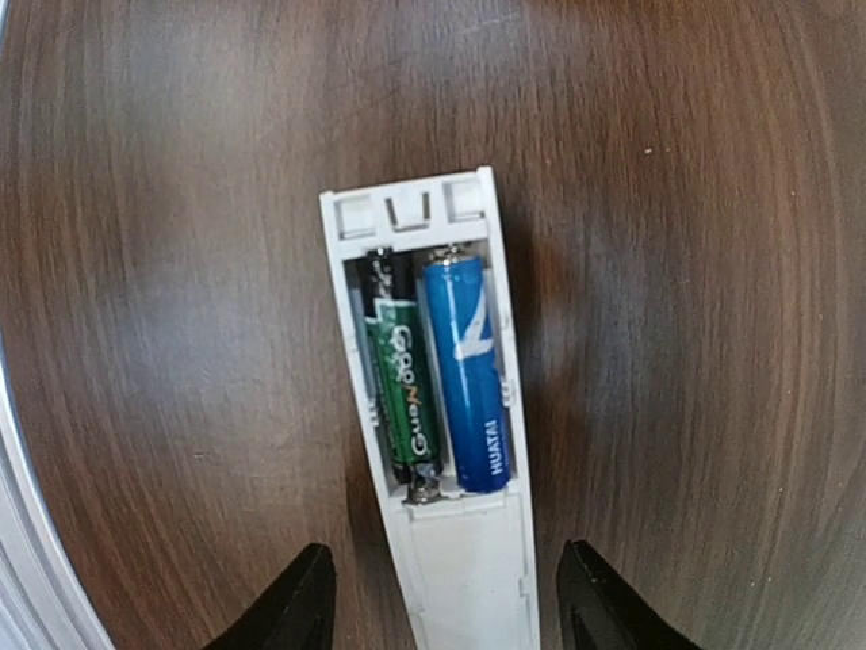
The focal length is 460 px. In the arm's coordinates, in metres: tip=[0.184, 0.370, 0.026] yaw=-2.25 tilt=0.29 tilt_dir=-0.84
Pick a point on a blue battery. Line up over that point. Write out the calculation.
Blue battery: pixel (455, 271)
Going straight down, the gripper lands at: (446, 568)
Offset right in the picture ≈ 0.003 m
Offset up in the picture ≈ 0.064 m
Picture right, in the arm's axes = (cos(yaw), sin(yaw)) = (cos(-2.25), sin(-2.25)) = (-0.628, -0.778)
Picture up, in the arm's axes = (-sin(yaw), cos(yaw)) = (0.778, -0.628)
Move = offset right · picture right + offset up · picture up = 0.003 · (-0.628, -0.778) + 0.064 · (0.778, -0.628) = (0.048, -0.043) m
New position = tip + move = (0.184, 0.370) + (0.048, -0.043) = (0.232, 0.327) m
Distance to move = √(0.048² + (-0.043)²) = 0.064 m
Lined up before moving (within 0.02 m)? 0.064 ≥ 0.02, so no
